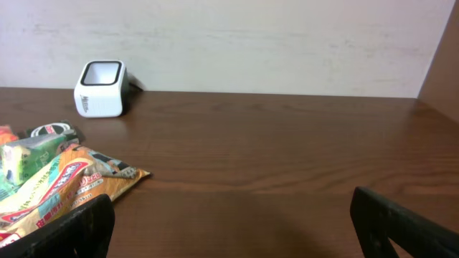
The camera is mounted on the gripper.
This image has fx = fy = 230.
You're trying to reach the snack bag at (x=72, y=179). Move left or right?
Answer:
Left
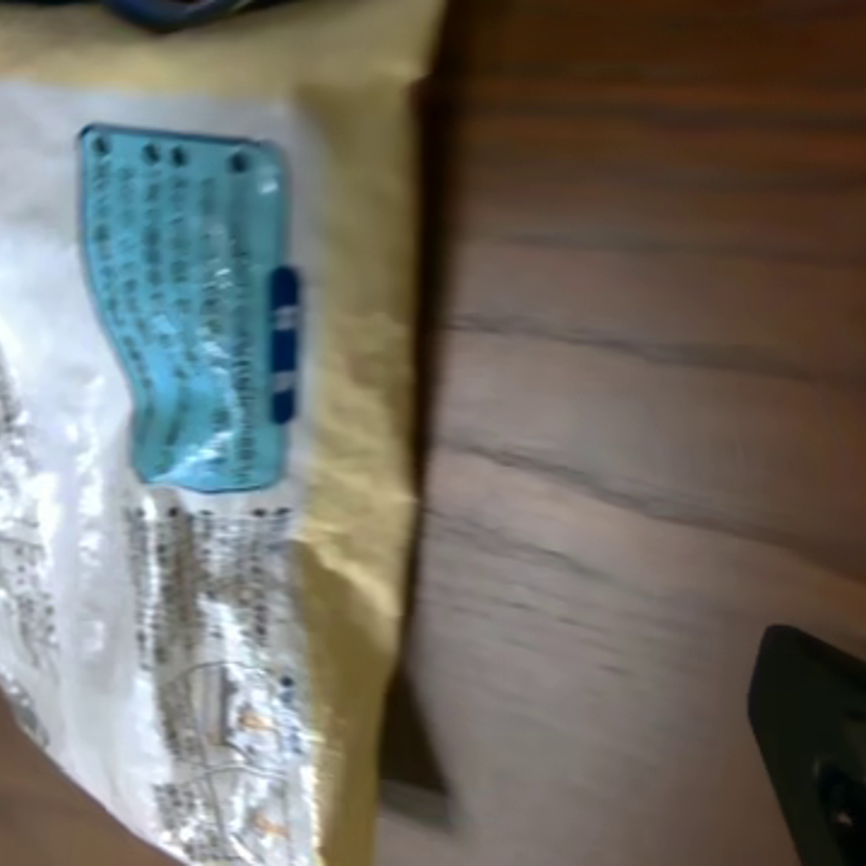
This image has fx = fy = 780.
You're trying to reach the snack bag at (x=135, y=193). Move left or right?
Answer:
Left
